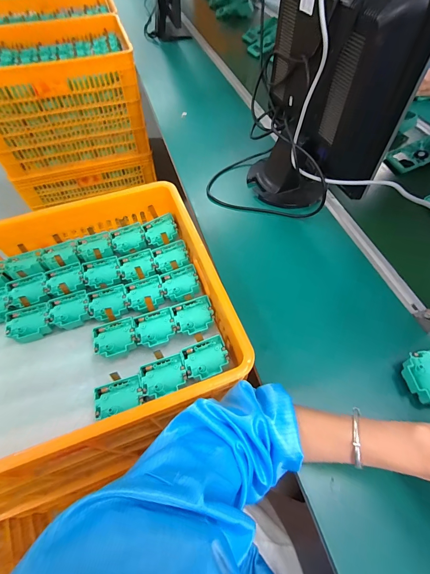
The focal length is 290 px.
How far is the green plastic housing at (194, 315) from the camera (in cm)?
54.1
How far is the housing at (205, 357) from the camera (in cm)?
49.1
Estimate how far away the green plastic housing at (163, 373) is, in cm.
48.3
